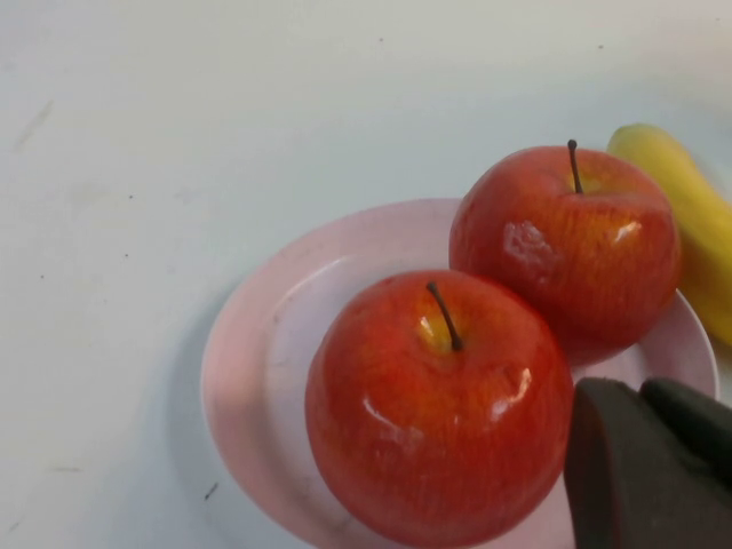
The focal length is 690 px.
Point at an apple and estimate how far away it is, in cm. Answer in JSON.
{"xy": [573, 229], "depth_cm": 22.2}
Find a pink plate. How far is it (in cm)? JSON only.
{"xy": [270, 326], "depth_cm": 30.5}
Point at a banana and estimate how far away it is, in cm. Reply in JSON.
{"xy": [644, 145], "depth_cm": 32.3}
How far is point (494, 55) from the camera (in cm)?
48.9
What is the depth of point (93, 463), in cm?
26.9
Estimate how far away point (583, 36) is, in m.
0.498
